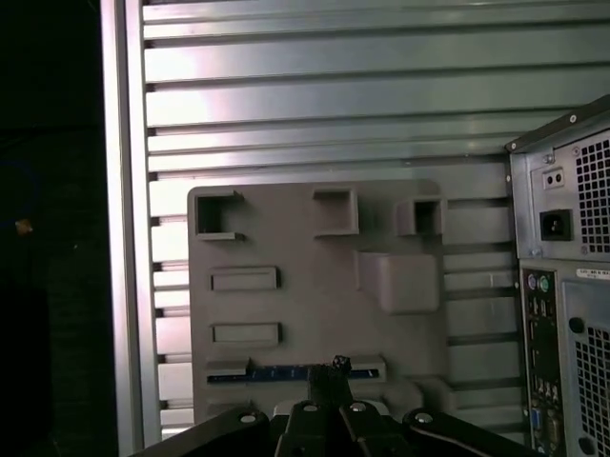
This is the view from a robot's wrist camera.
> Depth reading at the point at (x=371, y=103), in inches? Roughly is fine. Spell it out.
Thirteen inches.
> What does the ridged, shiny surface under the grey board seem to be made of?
Metal, probably aluminium.
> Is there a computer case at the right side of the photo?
Yes, there is.
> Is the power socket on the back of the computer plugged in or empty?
Empty, with no cable in it.
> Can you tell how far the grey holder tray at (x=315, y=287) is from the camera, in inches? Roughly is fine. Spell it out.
Thirteen inches.
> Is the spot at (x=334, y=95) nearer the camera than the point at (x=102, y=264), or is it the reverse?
The spot at (x=334, y=95).
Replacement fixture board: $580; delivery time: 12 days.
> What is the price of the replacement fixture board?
The replacement fixture board costs $580.
